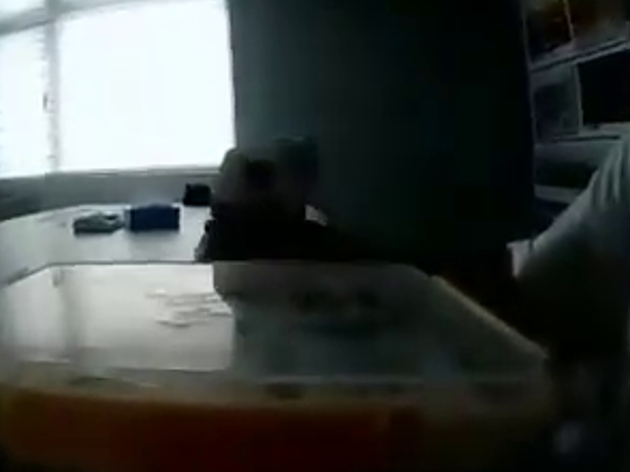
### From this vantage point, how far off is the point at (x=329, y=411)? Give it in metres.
From where the picture was taken, the point at (x=329, y=411) is about 0.114 metres away.

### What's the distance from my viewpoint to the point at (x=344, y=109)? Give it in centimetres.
The point at (x=344, y=109) lies at roughly 264.7 centimetres from the camera.

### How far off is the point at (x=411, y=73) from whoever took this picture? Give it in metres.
The point at (x=411, y=73) has a depth from the camera of 2.628 metres.

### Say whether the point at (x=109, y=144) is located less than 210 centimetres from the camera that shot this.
no

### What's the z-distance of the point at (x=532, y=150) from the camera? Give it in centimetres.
The z-distance from the camera to the point at (x=532, y=150) is 272.2 centimetres.

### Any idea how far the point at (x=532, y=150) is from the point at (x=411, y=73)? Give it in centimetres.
The 3D distance between the point at (x=532, y=150) and the point at (x=411, y=73) comes to 93.5 centimetres.

